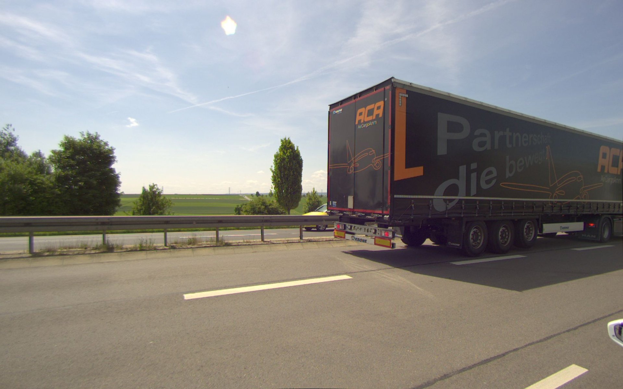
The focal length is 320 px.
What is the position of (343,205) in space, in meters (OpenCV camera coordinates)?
(0.77, 0.22, 8.35)

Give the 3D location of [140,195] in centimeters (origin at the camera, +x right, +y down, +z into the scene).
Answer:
(-1998, -9, 3684)

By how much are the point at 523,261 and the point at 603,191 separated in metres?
8.00

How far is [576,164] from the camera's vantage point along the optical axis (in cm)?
1145

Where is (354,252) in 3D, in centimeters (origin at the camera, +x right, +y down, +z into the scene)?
(105, 139, 831)

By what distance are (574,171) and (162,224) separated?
1339 centimetres

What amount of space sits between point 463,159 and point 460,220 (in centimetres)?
148

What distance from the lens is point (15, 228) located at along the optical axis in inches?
258

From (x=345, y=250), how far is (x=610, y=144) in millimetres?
12099

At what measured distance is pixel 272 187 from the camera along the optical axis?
29.0 metres

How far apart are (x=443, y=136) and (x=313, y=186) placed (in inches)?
1679

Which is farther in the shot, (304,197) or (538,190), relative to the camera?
(304,197)

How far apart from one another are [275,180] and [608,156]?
2184 centimetres

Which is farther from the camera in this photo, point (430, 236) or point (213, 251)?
point (430, 236)

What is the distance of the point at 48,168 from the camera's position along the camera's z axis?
102 feet

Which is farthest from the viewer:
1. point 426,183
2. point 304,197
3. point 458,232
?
point 304,197

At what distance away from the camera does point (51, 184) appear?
29923mm

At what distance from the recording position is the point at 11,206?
88.8 ft

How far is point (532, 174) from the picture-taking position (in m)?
9.86

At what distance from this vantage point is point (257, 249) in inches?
335

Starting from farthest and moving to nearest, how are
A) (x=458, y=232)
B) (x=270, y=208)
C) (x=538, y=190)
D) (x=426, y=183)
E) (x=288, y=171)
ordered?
(x=270, y=208), (x=288, y=171), (x=538, y=190), (x=458, y=232), (x=426, y=183)

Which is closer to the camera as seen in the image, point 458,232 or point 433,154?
point 433,154

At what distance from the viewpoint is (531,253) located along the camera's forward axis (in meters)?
8.90
